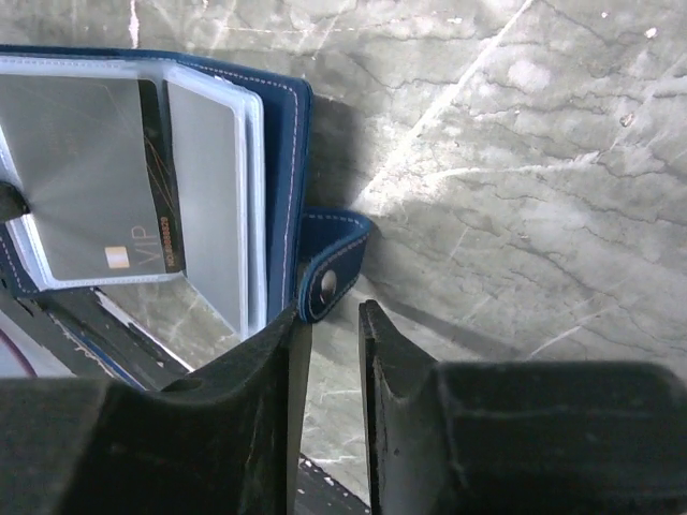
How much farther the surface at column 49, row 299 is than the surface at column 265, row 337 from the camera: 22.1 cm.
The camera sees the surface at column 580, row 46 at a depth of 9.8 cm.
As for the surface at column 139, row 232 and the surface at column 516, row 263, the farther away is the surface at column 139, row 232.
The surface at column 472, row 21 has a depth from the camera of 10.8 cm.
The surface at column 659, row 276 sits 10.8 cm from the camera.
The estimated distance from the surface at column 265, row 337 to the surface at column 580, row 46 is 10.2 cm.
